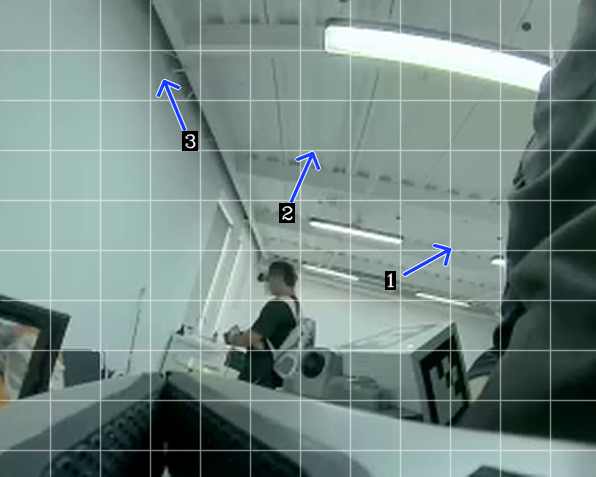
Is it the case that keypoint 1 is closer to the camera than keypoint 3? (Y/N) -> N
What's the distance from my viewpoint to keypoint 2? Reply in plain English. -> It's about 368cm away.
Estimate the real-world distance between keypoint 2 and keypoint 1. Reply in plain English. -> My estimate is 254cm.
